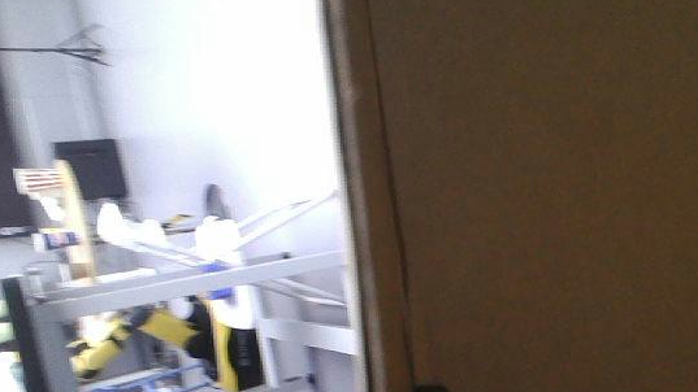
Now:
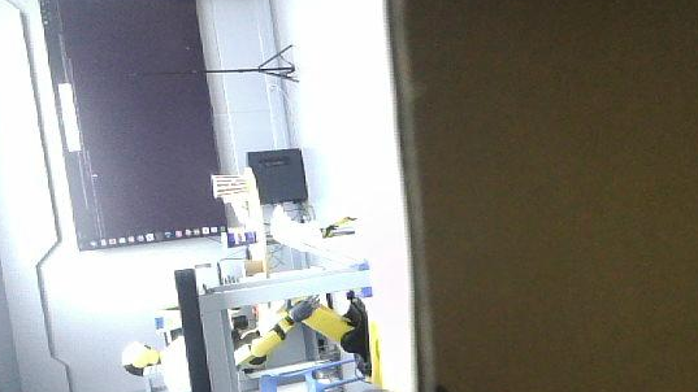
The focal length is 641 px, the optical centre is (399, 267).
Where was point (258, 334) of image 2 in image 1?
[86, 344]
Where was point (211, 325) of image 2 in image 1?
[49, 337]
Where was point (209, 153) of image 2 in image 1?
[4, 144]
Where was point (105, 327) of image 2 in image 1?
out of view
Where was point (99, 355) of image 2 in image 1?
out of view
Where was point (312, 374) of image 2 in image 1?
[151, 384]
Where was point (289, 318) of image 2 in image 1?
[126, 326]
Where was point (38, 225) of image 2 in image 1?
out of view
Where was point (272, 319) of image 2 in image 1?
[104, 328]
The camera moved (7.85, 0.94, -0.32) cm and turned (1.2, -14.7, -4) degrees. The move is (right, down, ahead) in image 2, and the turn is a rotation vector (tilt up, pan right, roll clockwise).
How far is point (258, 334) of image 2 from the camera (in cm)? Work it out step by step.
Match in image 1: (86, 344)
Lens distortion: small
Without the rotation = (86, 344) rotated by (-1.2, 14.7, 4) degrees = (266, 336)
Parallax in x = 266 - 258 = 8 px, too small to triangulate
Depth ≈ 490.2 cm
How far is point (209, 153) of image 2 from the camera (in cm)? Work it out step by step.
Match in image 1: (4, 144)
Lens distortion: small
Without the rotation = (4, 144) rotated by (-1.2, 14.7, 4) degrees = (212, 152)
Parallax in x = 212 - 209 = 3 px, too small to triangulate
Depth ≈ 610.2 cm
